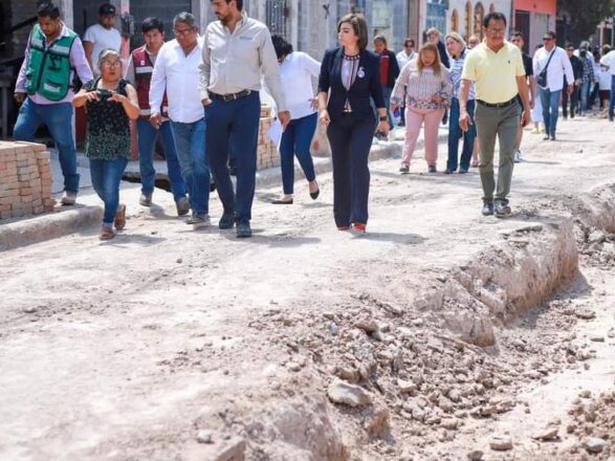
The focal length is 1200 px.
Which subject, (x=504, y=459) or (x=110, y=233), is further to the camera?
(x=110, y=233)

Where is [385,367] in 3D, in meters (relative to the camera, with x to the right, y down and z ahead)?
(0.40, 0.71, 6.27)

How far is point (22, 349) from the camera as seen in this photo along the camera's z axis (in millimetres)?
5765

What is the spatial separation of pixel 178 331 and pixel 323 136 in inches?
370

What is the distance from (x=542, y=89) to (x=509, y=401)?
12.5 m

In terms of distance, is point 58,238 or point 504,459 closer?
point 504,459

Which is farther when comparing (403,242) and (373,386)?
(403,242)

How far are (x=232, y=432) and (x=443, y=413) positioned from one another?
1729 mm

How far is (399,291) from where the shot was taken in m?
7.19

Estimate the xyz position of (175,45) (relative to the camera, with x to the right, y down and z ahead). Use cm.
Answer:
(-106, -149, 972)

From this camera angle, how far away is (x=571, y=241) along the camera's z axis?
9.81m

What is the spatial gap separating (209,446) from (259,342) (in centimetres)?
137

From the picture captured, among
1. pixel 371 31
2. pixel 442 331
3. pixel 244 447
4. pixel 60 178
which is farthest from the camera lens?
pixel 371 31

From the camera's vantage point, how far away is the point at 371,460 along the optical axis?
5.49 meters

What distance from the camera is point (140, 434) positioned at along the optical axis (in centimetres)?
459

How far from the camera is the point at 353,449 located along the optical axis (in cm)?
543

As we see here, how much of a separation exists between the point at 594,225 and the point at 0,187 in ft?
17.3

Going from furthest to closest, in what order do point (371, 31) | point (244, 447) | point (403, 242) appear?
point (371, 31) → point (403, 242) → point (244, 447)

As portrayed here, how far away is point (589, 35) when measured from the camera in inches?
1740

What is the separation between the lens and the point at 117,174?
30.5 ft

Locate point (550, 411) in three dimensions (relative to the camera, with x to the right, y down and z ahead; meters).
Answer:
(1.31, 0.97, 6.45)

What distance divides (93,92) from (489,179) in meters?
3.29

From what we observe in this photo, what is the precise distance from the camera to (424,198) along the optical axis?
1132 cm
